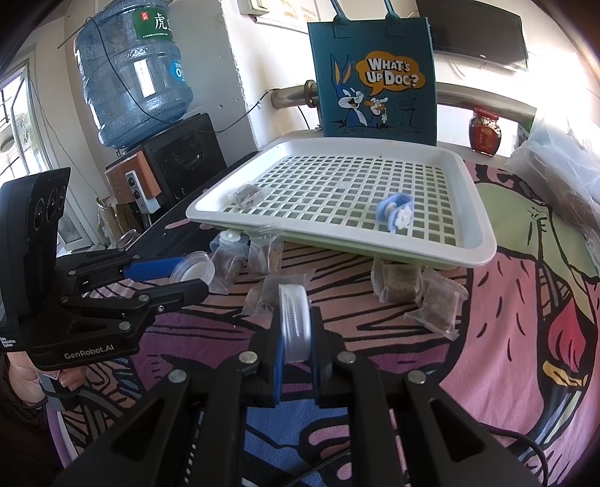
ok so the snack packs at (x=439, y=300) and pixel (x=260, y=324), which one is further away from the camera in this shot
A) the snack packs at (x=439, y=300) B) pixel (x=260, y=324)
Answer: B)
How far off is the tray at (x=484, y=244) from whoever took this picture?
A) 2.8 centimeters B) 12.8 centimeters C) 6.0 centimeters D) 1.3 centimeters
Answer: B)
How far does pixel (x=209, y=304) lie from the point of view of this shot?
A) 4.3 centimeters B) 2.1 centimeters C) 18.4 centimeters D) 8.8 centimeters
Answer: C)
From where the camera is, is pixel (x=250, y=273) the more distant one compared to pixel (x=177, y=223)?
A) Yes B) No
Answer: B)
